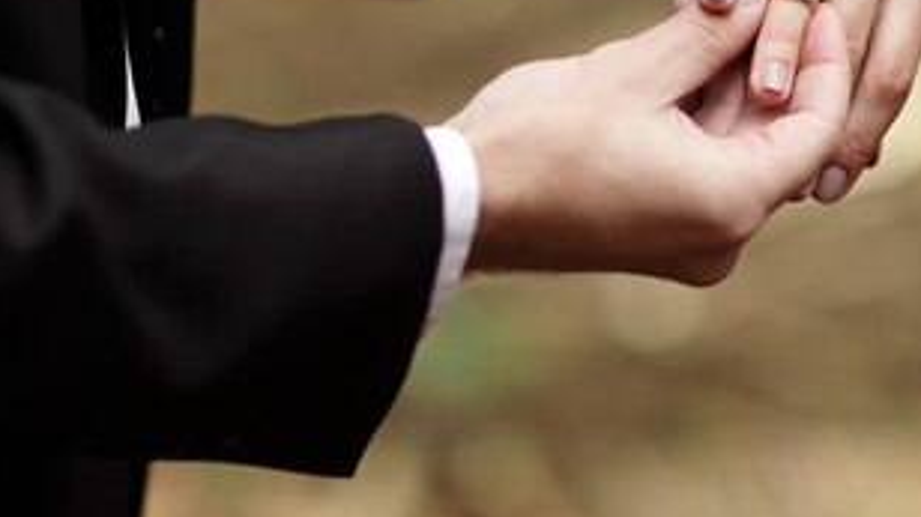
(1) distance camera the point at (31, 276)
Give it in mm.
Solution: 1186 millimeters
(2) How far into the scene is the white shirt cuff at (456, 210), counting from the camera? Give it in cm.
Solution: 126.2 centimeters
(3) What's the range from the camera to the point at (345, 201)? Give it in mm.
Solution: 1246 millimeters
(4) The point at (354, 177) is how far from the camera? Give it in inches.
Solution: 49.2 inches
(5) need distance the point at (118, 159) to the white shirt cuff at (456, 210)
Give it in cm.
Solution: 12.1 centimeters
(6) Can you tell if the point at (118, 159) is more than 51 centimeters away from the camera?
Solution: Yes
